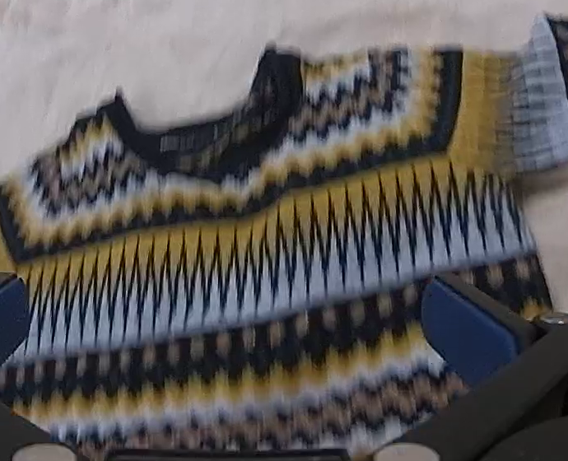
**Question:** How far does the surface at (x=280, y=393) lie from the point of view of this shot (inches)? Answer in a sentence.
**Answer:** The distance between the lens and the surface at (x=280, y=393) is 13.4 in.

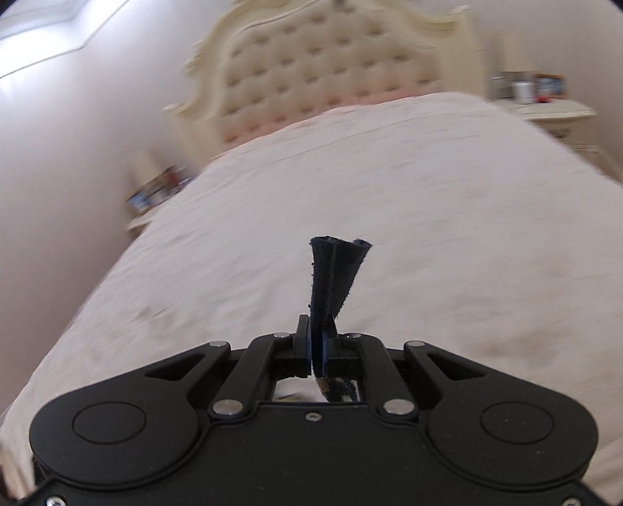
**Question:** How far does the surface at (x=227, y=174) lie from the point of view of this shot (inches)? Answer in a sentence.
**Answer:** The distance between the lens and the surface at (x=227, y=174) is 47.9 in.

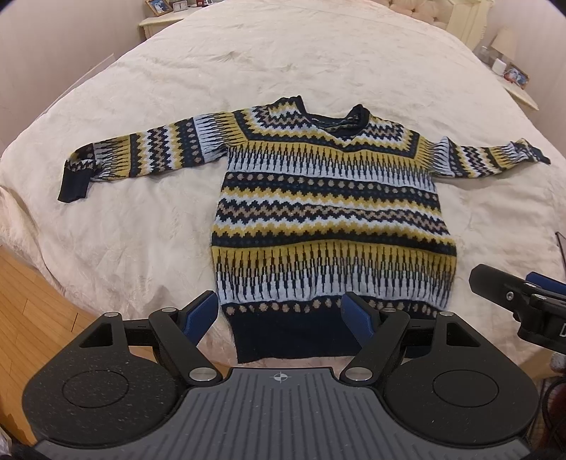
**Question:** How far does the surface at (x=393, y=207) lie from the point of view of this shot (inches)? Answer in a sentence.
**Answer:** The distance between the lens and the surface at (x=393, y=207) is 16.1 in.

